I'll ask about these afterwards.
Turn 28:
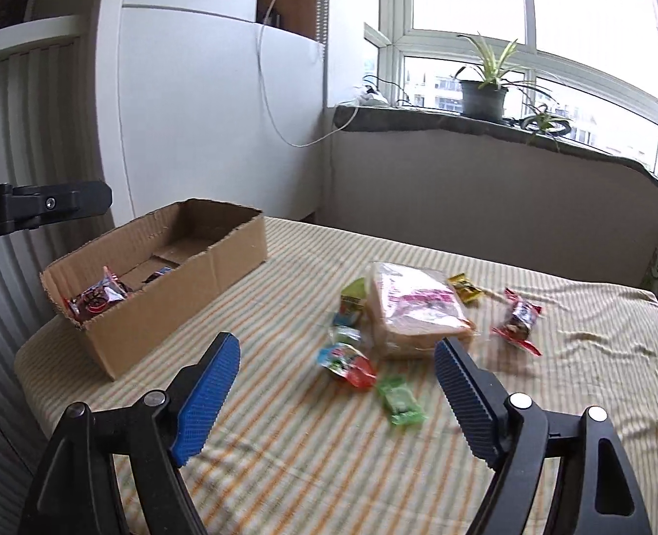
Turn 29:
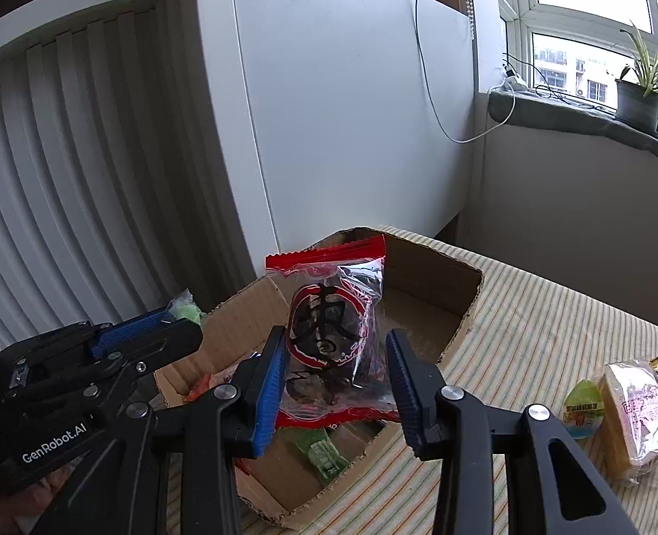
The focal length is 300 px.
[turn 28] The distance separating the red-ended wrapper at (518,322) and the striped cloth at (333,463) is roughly 203 millimetres.
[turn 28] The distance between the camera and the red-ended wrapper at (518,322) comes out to 236 millimetres.
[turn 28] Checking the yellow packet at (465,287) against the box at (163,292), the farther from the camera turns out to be the yellow packet.
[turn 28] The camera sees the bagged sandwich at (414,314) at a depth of 233 millimetres.
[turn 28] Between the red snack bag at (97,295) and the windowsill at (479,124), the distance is 831 millimetres.
